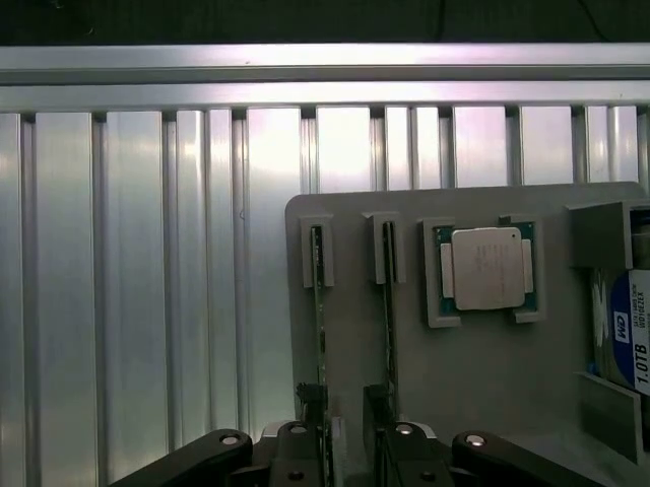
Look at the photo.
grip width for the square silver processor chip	3.8 centimetres.
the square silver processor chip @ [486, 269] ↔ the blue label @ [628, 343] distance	7.5 centimetres.
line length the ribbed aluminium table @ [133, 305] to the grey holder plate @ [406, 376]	15.8 centimetres.
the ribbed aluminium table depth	22.4 centimetres.
